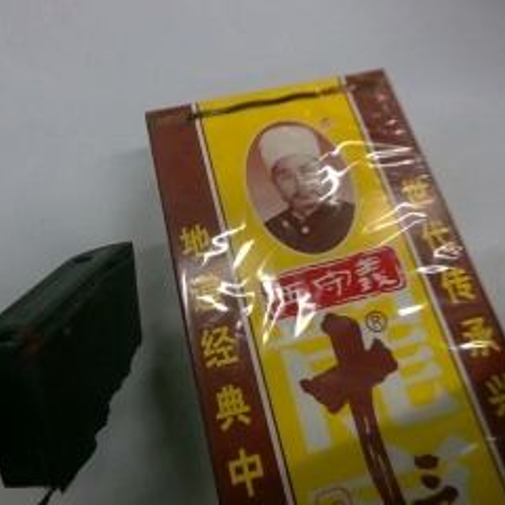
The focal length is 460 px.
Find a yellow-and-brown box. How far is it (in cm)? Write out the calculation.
Location: (348, 306)
Edge pixels: (190, 341), (479, 285)
Span in pixels = √((479 - 190)² + (341 - 285)²) = 294 px
Real span ≈ 5.6 cm
Depth = focal length · real span / span in pixels = 460 · 5.6 / 294 = 8.8 cm
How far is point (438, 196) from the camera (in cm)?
9.7
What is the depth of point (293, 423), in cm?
7.8
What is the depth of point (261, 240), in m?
0.091
